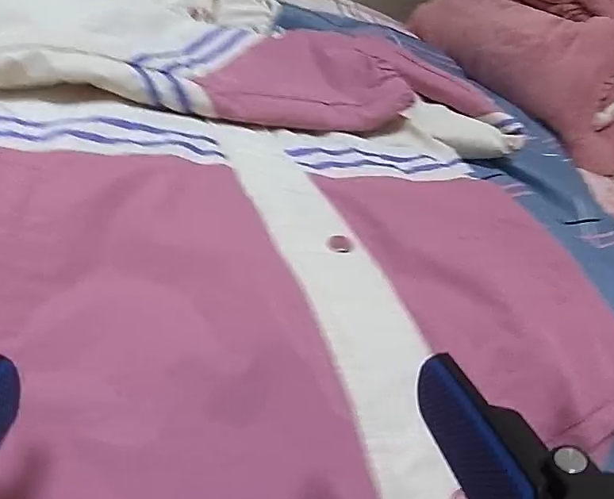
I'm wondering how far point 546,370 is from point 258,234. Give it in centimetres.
20.3 centimeters

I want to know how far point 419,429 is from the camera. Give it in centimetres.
21.7 centimeters

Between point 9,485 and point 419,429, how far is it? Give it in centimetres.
17.5 centimeters

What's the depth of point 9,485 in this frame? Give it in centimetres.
12.0 centimeters

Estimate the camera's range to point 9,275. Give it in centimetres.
17.8 centimeters

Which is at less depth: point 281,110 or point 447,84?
Point 281,110

